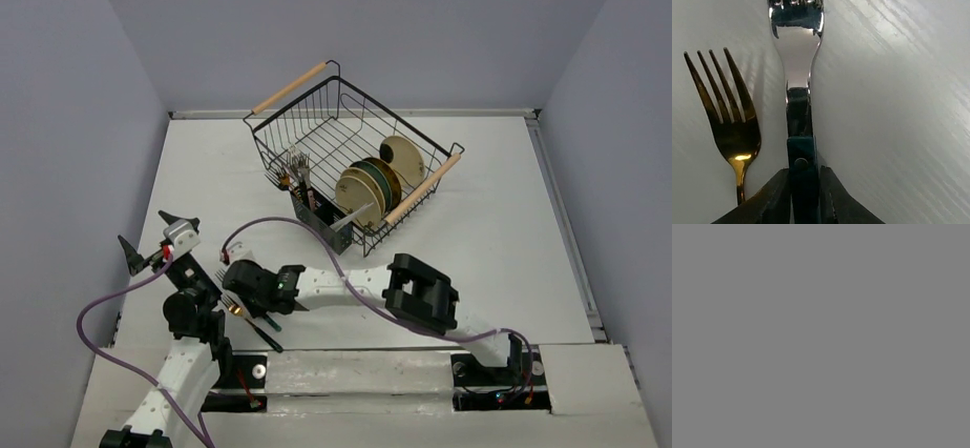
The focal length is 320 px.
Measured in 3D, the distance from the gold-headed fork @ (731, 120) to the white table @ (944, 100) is 0.095 m.
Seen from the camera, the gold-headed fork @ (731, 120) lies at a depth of 0.147 m.
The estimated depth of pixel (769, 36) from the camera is 0.143 m.
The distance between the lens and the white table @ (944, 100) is 0.136 m.
